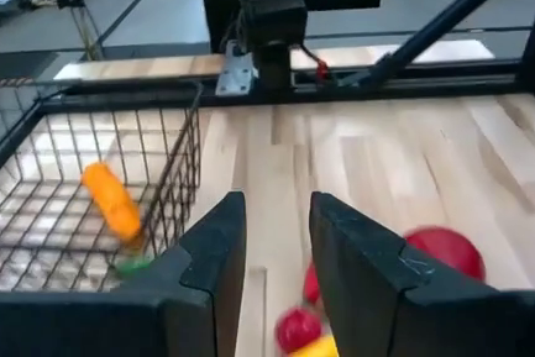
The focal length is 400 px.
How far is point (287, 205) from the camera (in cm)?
42.8
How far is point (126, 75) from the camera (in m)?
0.699
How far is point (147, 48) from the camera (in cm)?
282.8
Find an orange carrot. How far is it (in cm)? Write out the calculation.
Pixel: (111, 199)
Endpoints: (100, 212), (130, 195)
Span in the image = sqrt((130 - 100)^2 + (212 - 195)^2) = 34 px
Real span: about 3.4 cm
Depth = focal length * real span / span in the image = 400 * 3.4 / 34 = 40.0 cm
